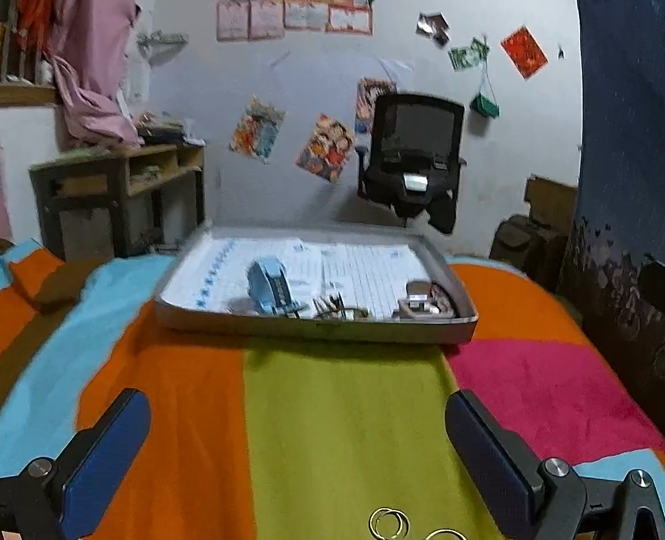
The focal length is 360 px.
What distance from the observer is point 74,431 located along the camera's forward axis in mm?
262

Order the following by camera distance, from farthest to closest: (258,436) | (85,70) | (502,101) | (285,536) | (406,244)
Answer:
1. (502,101)
2. (85,70)
3. (406,244)
4. (258,436)
5. (285,536)

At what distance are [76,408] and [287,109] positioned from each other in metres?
2.061

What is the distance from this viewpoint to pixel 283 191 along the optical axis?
219.1 cm

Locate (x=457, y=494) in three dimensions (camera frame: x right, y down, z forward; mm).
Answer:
(118, 197, 259)

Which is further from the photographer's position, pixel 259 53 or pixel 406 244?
pixel 259 53

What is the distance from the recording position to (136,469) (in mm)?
236

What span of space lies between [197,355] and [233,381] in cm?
5.0

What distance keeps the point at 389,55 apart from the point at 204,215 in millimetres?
1578

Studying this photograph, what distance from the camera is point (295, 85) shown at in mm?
1954

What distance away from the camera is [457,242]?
95.83 inches

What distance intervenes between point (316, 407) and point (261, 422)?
2.09 inches

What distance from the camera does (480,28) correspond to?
6.156 ft

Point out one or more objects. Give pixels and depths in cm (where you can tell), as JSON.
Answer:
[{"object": "light blue holder", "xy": [269, 287], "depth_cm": 35.3}, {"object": "wooden desk", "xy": [119, 200], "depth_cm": 95.6}, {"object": "blue curtain", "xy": [650, 148]}, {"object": "black office chair", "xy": [410, 154], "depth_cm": 164.6}, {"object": "striped bedspread", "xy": [188, 396], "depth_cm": 29.1}, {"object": "grey tray", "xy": [454, 327], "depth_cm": 35.3}]

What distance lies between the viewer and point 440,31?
74.05 inches

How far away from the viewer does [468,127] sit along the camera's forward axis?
2138mm

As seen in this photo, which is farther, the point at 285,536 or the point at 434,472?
the point at 434,472

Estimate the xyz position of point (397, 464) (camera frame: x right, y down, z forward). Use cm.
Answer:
(6.1, 17.1, 27.9)
